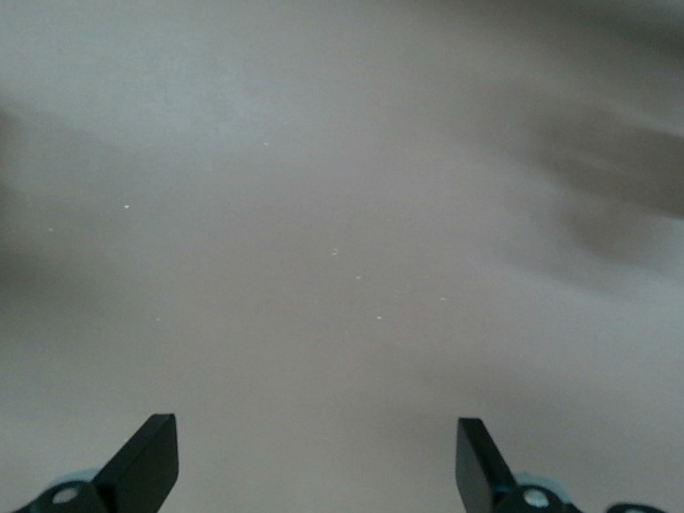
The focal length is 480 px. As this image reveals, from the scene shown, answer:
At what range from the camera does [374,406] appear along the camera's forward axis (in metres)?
0.616

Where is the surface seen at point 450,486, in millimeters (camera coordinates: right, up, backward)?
(144, -304, -624)

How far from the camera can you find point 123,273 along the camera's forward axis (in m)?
0.610

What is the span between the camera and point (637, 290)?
0.590 metres

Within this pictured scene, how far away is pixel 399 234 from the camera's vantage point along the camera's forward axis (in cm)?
59.3

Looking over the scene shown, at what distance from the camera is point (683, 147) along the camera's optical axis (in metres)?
0.571

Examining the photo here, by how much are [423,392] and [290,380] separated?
0.565 ft

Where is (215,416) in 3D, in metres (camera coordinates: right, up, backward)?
(-0.165, -0.209, -0.625)

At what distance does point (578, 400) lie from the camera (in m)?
0.607

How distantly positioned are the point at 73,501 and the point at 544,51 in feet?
2.063

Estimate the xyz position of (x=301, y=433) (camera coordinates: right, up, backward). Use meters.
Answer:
(-0.053, -0.231, -0.623)

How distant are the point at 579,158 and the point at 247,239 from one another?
0.424 metres

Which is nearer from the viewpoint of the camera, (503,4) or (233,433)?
(503,4)

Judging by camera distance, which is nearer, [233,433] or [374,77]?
[374,77]

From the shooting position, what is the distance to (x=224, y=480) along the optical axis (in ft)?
2.078

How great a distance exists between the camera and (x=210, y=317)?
0.612 m

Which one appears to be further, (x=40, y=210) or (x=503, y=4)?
(x=40, y=210)

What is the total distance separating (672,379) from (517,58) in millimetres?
453

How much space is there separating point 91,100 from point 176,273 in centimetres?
23.6

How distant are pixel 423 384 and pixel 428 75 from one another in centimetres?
38.5

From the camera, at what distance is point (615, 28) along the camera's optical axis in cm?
56.1
